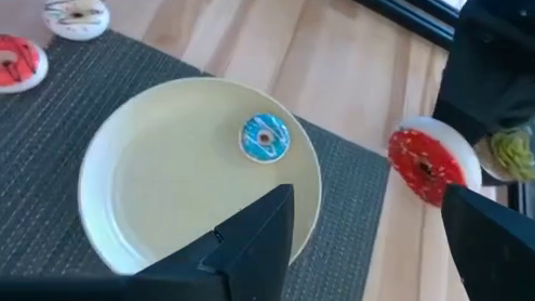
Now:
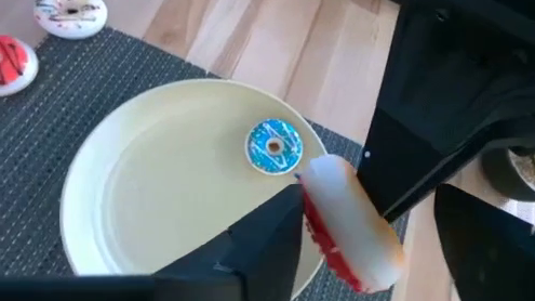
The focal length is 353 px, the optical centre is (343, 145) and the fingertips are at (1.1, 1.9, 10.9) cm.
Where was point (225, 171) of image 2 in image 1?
[222, 160]
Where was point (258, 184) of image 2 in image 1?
[251, 171]
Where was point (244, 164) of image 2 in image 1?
[238, 153]
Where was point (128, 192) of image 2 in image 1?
[135, 178]
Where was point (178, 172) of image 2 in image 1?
[180, 161]
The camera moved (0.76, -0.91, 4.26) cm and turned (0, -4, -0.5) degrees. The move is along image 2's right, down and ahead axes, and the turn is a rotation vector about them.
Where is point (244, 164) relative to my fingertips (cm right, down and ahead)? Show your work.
Same point in image 1: (238, 153)
Lens distortion: small
Without the rotation = (238, 153) rotated by (0, 4, 0.5) degrees = (264, 152)
Parallax in x = 264 - 244 = 20 px
Pixels from centre = 264 - 343 = -79 px
Depth = (focal length × move right - pixels from centre × move ahead) / parallax = (353 × 0.76 - (-79) × 4.26) / 20 = (268.28 - (-336.54)) / 20 = 604.82 / 20 = 30.2 cm
Right of the camera = (x - centre x) × depth / focal length = (244 - 343) × 30.2 / 353 = -8.5 cm
Down from the camera = (y - centre y) × depth / focal length = (164 - 145) × 30.2 / 353 = 1.6 cm
Offset = (right, down, depth) - fingertips = (-8.5, 1.6, 30.2) - (1.1, 1.9, 10.9) = (-9.6, -0.3, 19.3) cm
Is that point where the fingertips would close? no
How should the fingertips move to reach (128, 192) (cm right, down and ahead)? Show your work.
Same point in image 1: (135, 178)
Lens distortion: small
Without the rotation = (135, 178) rotated by (0, 4, 0.5) degrees = (167, 175)
Parallax in x = 167 - 128 = 39 px
Pixels from centre = 167 - 343 = -176 px
Depth = (focal length × move right - pixels from centre × move ahead) / parallax = (353 × 0.76 - (-176) × 4.26) / 39 = (268.28 - (-749.76)) / 39 = 1018.04 / 39 = 26.1 cm
Right of the camera ≈ -16.1 cm
Down from the camera ≈ 3.5 cm
Offset = (right, down, depth) - fingertips = (-16.1, 3.5, 26.1) - (1.1, 1.9, 10.9) = (-17.2, 1.6, 15.2) cm
Is that point where the fingertips would close? no
